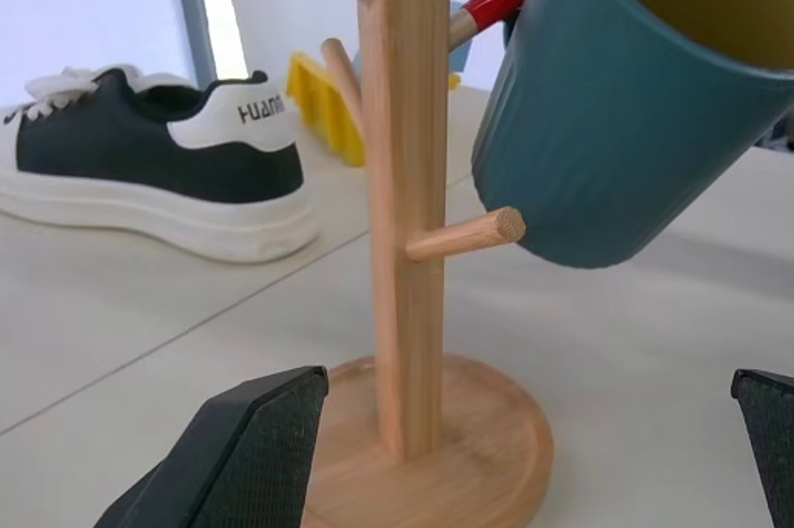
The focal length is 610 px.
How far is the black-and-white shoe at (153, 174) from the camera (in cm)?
38.6
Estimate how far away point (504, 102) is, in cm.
17.8
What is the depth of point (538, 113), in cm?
16.4
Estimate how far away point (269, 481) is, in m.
0.08
